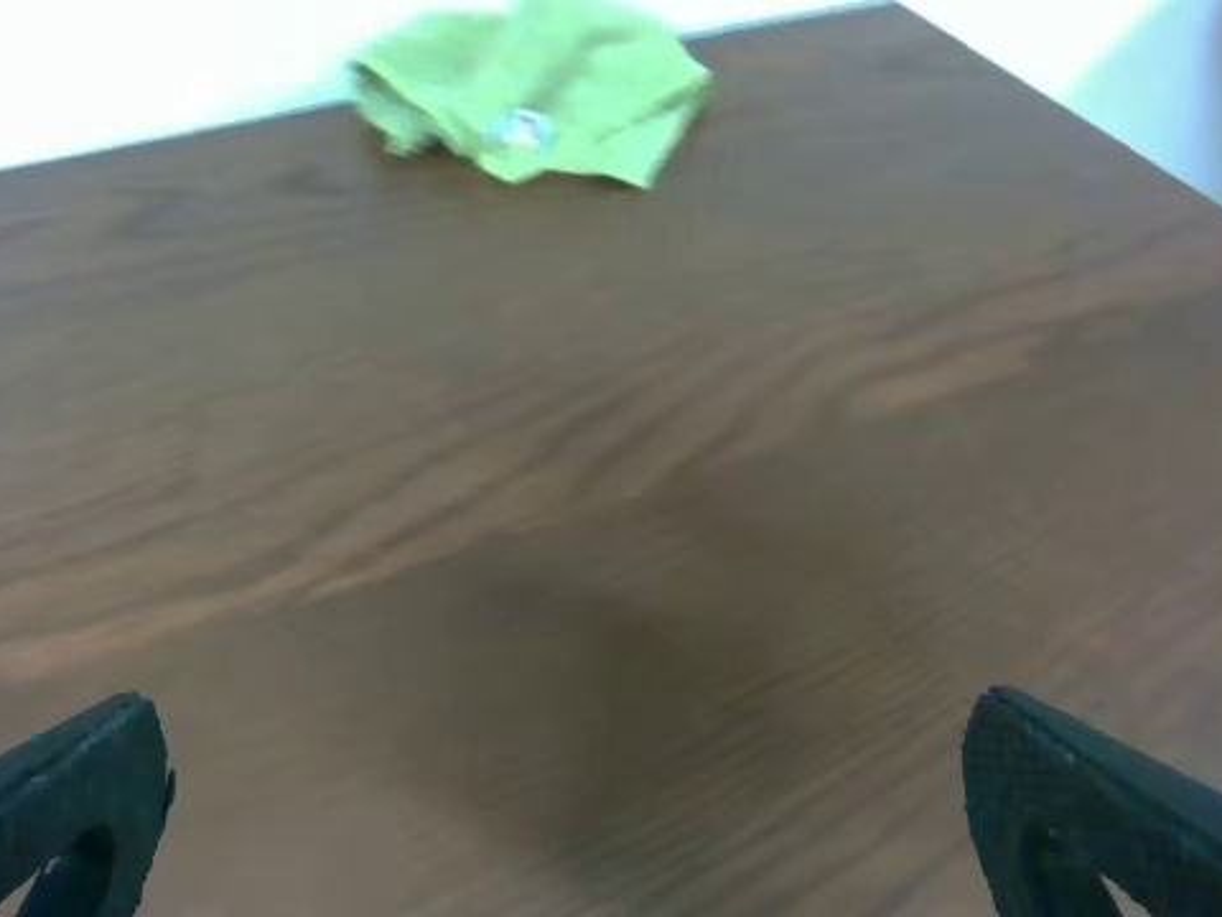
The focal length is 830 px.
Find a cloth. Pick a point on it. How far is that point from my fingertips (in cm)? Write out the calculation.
Where the fingertips would meet: pixel (550, 758), depth: about 9.5 cm
Cloth: pixel (538, 92), depth: about 45.2 cm
Ahead = object depth - fingertip depth = 45.2 - 9.5 = 35.7 cm
Right of the fingertips: about -0.7 cm
Down from the fingertips: about -23.3 cm
Distance = sqrt(ahead^2 + right^2 + down^2) = sqrt(35.7^2 + (-0.7)^2 + (-23.3)^2) = 42.6 cm
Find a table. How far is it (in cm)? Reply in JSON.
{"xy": [767, 459], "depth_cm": 32.8}
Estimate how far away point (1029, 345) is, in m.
0.368
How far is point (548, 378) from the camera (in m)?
0.357
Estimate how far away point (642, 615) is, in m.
0.285
